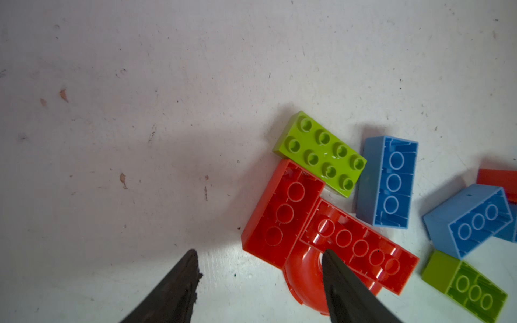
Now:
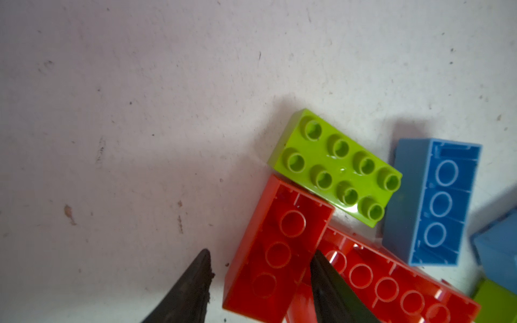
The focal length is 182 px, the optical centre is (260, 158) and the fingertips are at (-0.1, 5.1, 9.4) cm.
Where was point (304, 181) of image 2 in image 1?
[300, 160]
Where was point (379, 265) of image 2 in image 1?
[356, 230]
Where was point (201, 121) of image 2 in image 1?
[226, 117]
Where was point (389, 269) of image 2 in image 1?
[364, 233]
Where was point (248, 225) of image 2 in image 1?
[263, 192]
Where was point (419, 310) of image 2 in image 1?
[380, 263]
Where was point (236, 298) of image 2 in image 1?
[252, 243]
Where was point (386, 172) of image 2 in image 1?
[355, 157]
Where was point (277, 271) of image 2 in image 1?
[283, 226]
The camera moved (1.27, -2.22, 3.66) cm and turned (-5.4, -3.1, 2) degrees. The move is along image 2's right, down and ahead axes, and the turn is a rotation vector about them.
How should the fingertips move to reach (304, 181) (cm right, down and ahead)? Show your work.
Same point in image 1: (300, 160)
Lens distortion: small
Without the rotation = (300, 160) rotated by (5.4, 3.1, -2) degrees = (310, 141)
Shift in y = 141 - 181 = -40 px
Pixels from centre = 141 - 158 = -17 px
Depth = (focal length * move down - pixels from centre * move ahead) / shift = (182 * (-2.22) - (-17) * 3.66) / (-40) = (-404.04 - (-62.22)) / (-40) = -341.82 / (-40) = 8.5 cm
Right of the camera = (x - centre x) * depth / focal length = (304 - 260) * 8.5 / 182 = 2.1 cm
Down from the camera = (y - centre y) * depth / focal length = (181 - 158) * 8.5 / 182 = 1.1 cm
From the fingertips = (right, down, depth) - fingertips = (2.1, 1.1, 8.5) - (-0.1, 5.1, 9.4) = (2.2, -4.0, -0.9) cm
Is that point where the fingertips would close? no
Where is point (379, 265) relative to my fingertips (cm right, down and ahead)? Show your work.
Same point in image 1: (356, 230)
Lens distortion: small
Without the rotation = (356, 230) rotated by (5.4, 3.1, -2) degrees = (368, 209)
Shift in y = 209 - 265 = -56 px
Pixels from centre = 209 - 158 = 51 px
Depth = (focal length * move down - pixels from centre * move ahead) / shift = (182 * (-2.22) - 51 * 3.66) / (-56) = (-404.04 - 186.66) / (-56) = -590.7 / (-56) = 10.5 cm
Right of the camera ≈ 6.9 cm
Down from the camera ≈ 5.8 cm
From the fingertips = (right, down, depth) - fingertips = (6.9, 5.8, 10.5) - (-0.1, 5.1, 9.4) = (7.0, 0.7, 1.1) cm
Is that point where the fingertips would close? no
